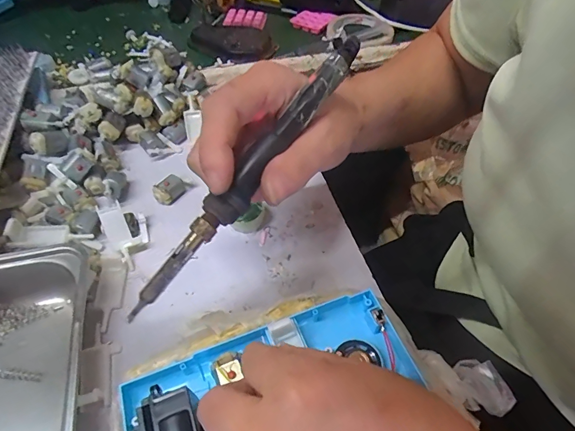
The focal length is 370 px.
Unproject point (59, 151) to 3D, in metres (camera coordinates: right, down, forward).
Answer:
(-0.211, -0.058, 0.354)

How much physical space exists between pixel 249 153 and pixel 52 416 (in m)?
0.209

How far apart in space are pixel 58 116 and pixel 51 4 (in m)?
0.392

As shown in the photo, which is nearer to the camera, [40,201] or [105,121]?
[40,201]

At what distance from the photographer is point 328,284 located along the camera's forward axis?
30.0cm

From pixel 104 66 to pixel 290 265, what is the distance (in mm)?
355

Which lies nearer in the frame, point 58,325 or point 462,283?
point 58,325

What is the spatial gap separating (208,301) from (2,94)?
277 millimetres

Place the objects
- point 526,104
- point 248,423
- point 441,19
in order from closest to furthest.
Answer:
point 248,423 < point 526,104 < point 441,19

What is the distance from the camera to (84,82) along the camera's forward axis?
0.474 metres

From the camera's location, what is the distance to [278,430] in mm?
134

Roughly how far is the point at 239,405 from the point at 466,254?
0.271m

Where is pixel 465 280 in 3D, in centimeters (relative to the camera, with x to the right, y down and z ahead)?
(16.1, 6.0, 33.2)

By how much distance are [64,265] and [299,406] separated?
0.697 ft

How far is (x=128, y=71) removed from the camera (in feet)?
1.315

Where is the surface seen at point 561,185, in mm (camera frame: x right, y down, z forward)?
(140, -15, 190)

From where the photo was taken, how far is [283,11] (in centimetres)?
59.8

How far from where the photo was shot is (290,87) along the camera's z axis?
0.702ft

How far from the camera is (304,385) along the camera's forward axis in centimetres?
14.0

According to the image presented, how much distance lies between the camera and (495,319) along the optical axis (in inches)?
11.74

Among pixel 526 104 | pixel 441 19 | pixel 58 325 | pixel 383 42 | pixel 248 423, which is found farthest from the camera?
pixel 383 42

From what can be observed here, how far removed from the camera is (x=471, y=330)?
0.313 metres

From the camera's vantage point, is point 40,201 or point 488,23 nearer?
point 488,23
